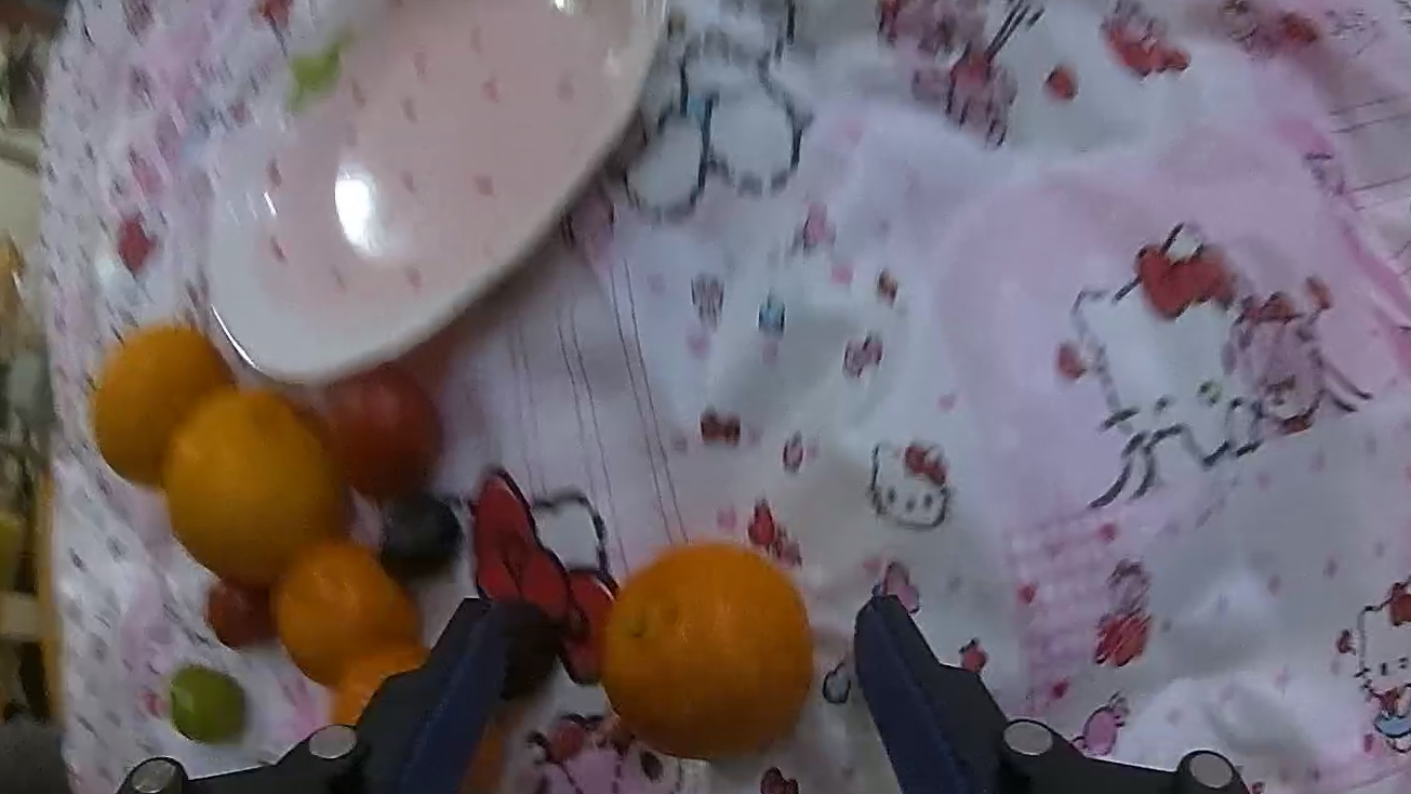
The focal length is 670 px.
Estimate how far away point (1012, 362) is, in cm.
12.6
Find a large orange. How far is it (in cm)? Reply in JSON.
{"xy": [704, 669], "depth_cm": 11.4}
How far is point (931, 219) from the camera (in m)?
0.143
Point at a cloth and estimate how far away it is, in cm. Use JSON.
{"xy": [1070, 245], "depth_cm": 12.9}
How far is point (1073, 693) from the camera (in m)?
0.109
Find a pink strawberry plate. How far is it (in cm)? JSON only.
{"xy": [469, 78], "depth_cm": 21.0}
